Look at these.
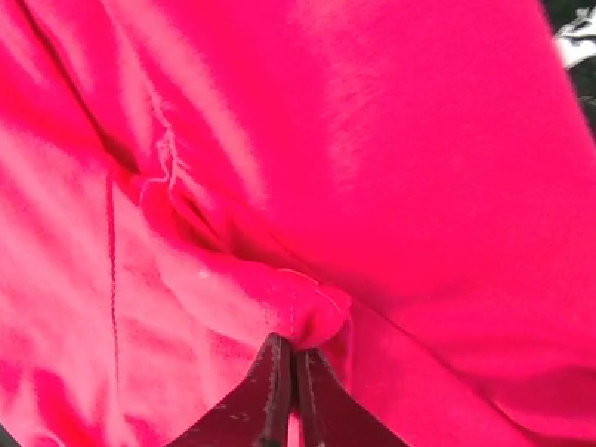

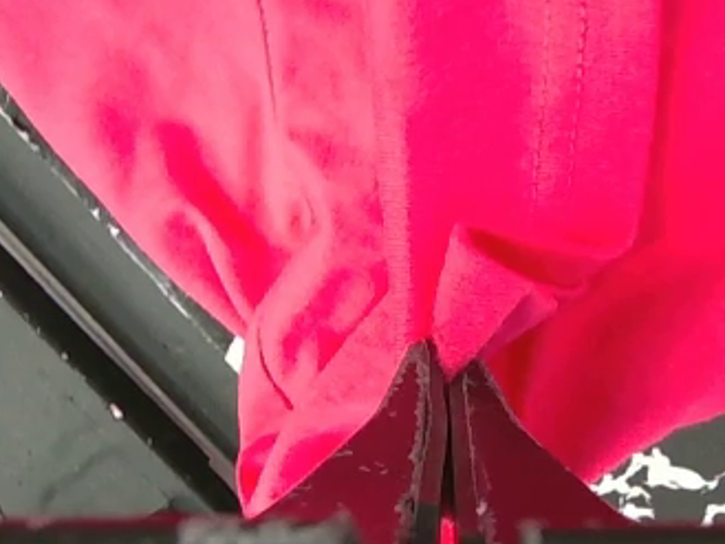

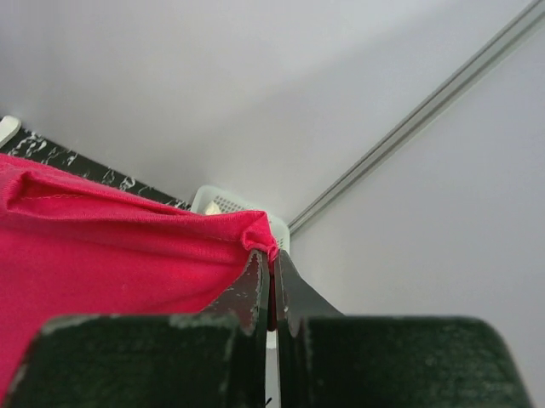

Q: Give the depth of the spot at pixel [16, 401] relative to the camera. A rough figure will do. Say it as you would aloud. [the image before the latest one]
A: twenty-nine centimetres
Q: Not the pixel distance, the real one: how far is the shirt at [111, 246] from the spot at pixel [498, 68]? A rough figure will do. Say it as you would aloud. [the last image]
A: sixty-three centimetres
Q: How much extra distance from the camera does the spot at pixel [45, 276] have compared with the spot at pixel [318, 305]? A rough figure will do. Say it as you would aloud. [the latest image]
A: nine centimetres
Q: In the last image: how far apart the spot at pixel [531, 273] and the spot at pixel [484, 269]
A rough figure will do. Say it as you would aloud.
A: five centimetres
